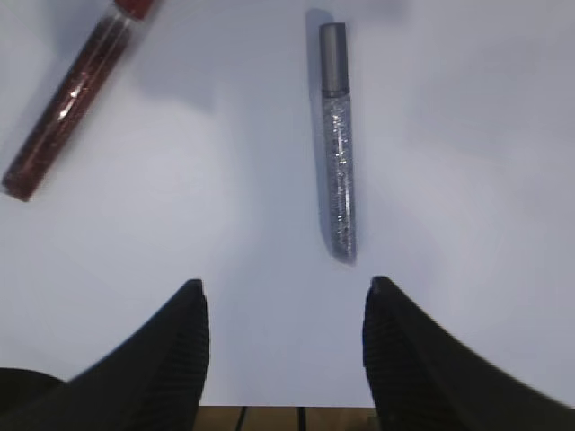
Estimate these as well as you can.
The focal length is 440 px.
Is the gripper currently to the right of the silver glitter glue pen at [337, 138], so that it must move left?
No
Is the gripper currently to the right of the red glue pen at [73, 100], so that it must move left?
Yes
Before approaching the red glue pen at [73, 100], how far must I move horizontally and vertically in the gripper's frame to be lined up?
3.5 inches to the left; 1.3 inches up
